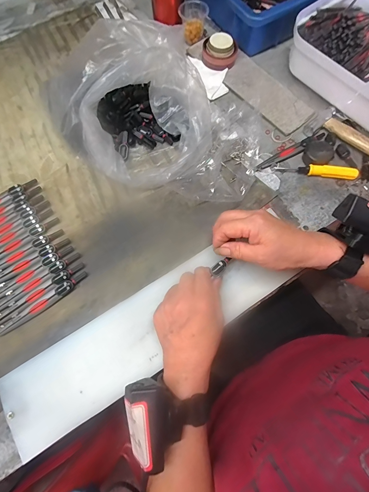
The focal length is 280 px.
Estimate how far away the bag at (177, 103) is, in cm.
39.8
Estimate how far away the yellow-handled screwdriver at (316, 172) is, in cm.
40.3
